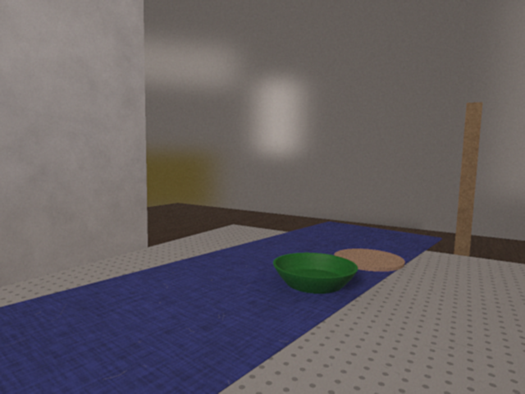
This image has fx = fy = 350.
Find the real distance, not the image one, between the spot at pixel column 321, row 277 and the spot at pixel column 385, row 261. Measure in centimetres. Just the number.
11.2
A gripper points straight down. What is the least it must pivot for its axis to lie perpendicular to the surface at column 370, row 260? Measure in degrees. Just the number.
0
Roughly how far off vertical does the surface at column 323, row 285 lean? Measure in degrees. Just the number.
35
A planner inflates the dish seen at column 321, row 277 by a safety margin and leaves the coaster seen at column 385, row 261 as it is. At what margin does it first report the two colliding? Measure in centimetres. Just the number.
3.7
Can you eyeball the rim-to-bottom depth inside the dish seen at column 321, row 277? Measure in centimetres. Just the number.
1.6
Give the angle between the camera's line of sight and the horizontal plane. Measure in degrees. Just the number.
6
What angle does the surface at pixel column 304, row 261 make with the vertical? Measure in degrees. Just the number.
35
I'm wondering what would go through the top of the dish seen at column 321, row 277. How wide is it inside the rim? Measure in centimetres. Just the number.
8.2
